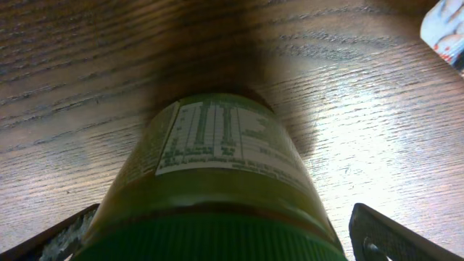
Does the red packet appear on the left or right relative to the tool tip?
right
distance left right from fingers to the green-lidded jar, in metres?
0.003 metres to the left
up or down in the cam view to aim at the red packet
up
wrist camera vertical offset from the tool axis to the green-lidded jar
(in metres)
0.037 metres up
